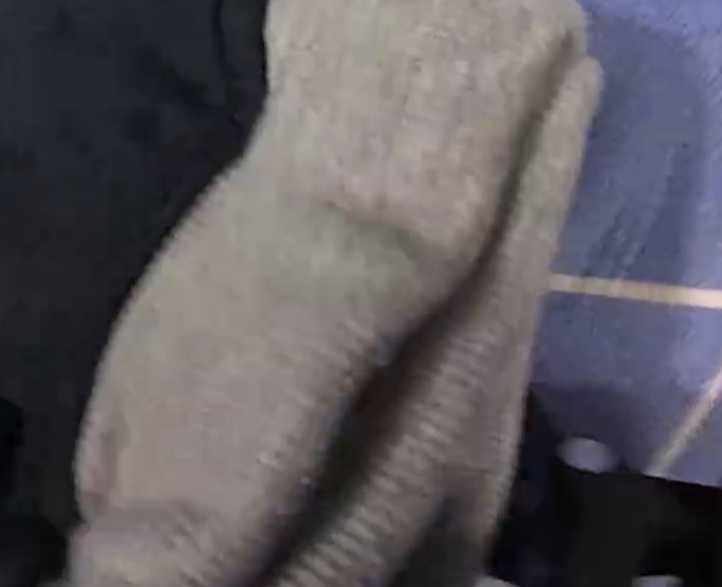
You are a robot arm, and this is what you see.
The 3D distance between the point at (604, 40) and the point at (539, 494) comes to 8.8 cm.
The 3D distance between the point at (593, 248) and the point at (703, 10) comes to 5.4 cm.
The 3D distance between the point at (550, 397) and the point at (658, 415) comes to 2.2 cm.
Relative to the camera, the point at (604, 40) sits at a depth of 12.1 cm.
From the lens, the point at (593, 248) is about 11.9 cm away.
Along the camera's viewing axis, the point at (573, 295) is 12.0 cm out.
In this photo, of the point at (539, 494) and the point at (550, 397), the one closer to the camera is the point at (539, 494).
